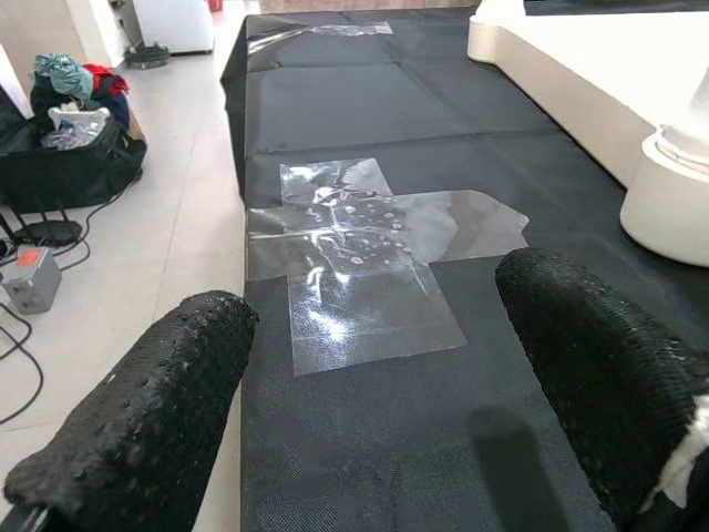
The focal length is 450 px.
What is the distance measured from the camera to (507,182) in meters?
0.244

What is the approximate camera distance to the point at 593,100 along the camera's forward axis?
10.15 inches

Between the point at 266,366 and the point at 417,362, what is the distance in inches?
1.93

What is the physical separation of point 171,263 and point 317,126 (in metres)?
1.231

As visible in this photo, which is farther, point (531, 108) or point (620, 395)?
point (531, 108)

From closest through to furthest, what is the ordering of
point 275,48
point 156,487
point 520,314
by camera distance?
point 156,487
point 520,314
point 275,48

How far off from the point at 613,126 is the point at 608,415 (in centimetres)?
22.2

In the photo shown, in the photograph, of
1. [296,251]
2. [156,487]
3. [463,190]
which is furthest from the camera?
[463,190]

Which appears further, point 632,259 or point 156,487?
point 632,259

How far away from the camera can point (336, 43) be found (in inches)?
20.04

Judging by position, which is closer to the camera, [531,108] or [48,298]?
[531,108]

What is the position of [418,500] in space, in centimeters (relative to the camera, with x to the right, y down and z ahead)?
(1.4, 5.7, 11.2)

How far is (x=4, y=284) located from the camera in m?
1.212

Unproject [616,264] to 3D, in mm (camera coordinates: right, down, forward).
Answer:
(106, -2, 189)

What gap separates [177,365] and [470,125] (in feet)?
0.935

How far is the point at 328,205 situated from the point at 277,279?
6.0 cm

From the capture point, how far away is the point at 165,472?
6.4cm

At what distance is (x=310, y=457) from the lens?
0.121 metres

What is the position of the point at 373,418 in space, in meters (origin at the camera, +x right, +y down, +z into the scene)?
(0.003, 0.043, 0.130)

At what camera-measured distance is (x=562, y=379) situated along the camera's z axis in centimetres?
7.9

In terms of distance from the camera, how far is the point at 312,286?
177 mm

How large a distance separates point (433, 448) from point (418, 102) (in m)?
0.290

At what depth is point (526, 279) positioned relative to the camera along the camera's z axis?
0.091 metres
